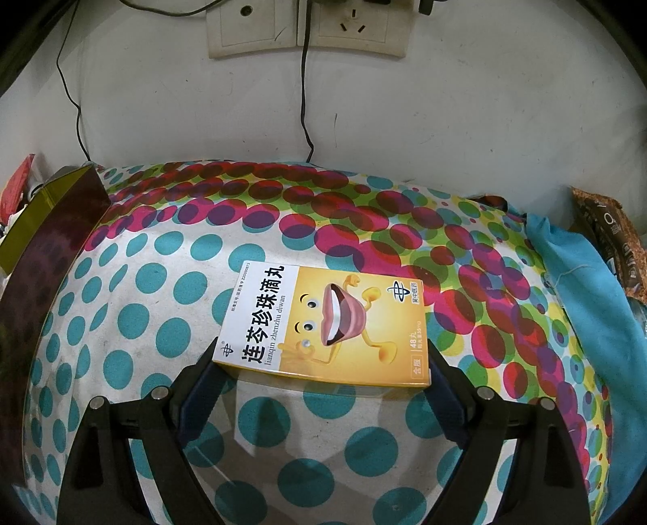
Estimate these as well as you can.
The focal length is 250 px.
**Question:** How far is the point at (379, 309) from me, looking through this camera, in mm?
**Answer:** 100mm

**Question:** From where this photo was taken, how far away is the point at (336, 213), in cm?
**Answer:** 18.0cm

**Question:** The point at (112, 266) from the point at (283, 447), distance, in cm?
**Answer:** 17.8cm

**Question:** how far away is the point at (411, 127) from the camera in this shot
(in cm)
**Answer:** 17.6cm

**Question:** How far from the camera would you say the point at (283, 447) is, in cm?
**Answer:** 8.9cm

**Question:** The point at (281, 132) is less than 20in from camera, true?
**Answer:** yes

